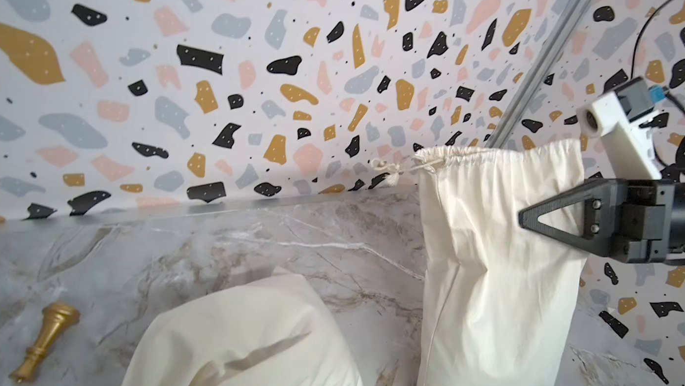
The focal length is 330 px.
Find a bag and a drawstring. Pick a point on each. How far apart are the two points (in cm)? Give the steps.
Bag: pixel (500, 284), depth ≈ 32.2 cm
Drawstring: pixel (386, 167), depth ≈ 70.6 cm
Offset across the image ≈ 19.9 cm
Depth offset = 70.6 − 32.2 = 38.4 cm
Straight-line distance = √(offset across the image² + depth offset²) = √(19.9² + 38.4²) = 43.3 cm
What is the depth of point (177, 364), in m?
0.272
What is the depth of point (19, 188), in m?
0.389
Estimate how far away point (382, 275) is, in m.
0.535
